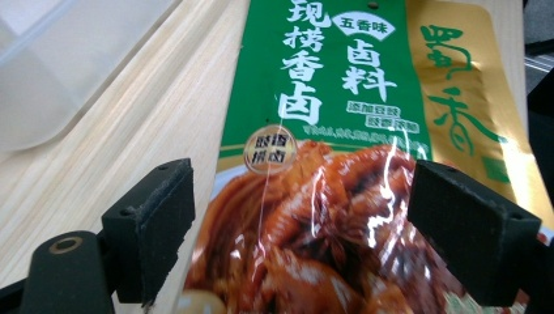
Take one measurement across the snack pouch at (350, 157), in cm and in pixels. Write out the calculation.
True size ~ 15.3 cm
Endpoints: (220, 157), (532, 157)
Size in the image = 532 - 220 = 312 px
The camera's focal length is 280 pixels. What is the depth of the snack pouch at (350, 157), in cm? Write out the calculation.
Depth = focal length * true size / size in the image = 280 * 15.3 / 312 = 13.7 cm
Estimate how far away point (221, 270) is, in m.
0.112
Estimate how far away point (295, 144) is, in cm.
13.1
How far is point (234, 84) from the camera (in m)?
0.156
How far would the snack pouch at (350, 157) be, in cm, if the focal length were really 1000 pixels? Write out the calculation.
Depth = focal length * true size / size in the image = 1000 * 15.3 / 312 = 49.0 cm
